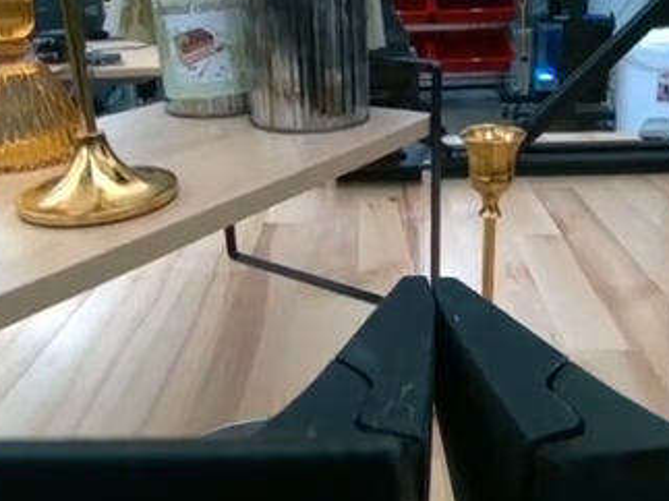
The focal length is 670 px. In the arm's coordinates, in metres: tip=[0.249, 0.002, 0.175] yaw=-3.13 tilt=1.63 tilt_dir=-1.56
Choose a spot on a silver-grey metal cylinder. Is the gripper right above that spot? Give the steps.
Silver-grey metal cylinder: pixel (307, 42)
Spot straight below the gripper: below the picture
Error right in the picture ≈ -0.047 m
Error up in the picture ≈ 0.289 m
Picture right, in the arm's axes = (cos(yaw), sin(yaw)) = (cos(-3.13), sin(-3.13)) = (-1.000, -0.012)
Picture up, in the arm's axes = (-sin(yaw), cos(yaw)) = (0.012, -1.000)
Move = error right * picture right + error up * picture up = -0.047 * (-1.000, -0.012) + 0.289 * (0.012, -1.000) = (0.050, -0.288) m
Target = tip + move = (0.249, 0.002) + (0.050, -0.288) = (0.299, -0.286) m
Distance to move = sqrt(0.050^2 + (-0.288)^2) = 0.292 m
Lined up (within 0.02 m)? 0.292 >= 0.02, so no
